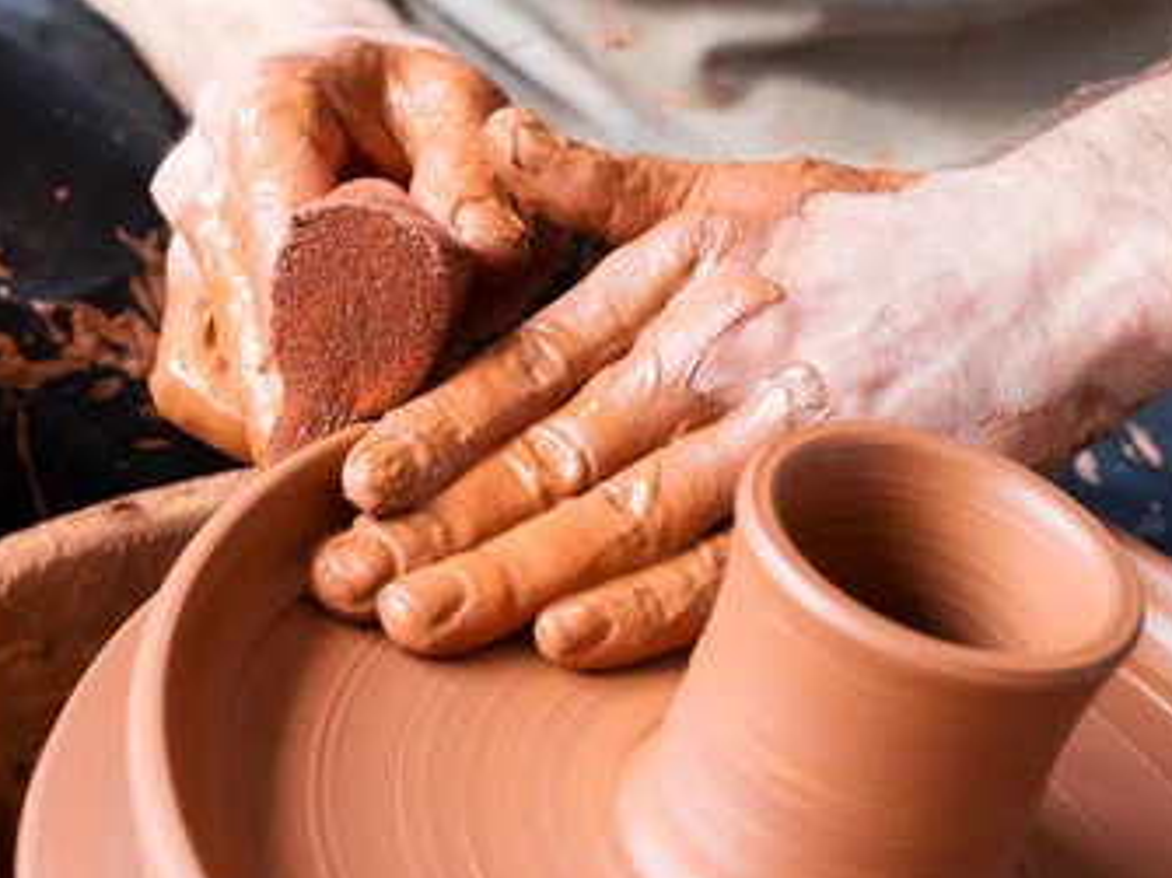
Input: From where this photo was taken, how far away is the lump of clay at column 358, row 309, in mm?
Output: 530 mm
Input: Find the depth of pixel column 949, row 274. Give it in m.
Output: 0.570 m
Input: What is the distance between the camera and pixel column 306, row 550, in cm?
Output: 52.8 cm
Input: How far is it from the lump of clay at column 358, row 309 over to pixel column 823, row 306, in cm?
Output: 10.1 cm
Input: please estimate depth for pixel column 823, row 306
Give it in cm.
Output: 55.8 cm
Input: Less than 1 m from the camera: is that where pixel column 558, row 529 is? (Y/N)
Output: Y
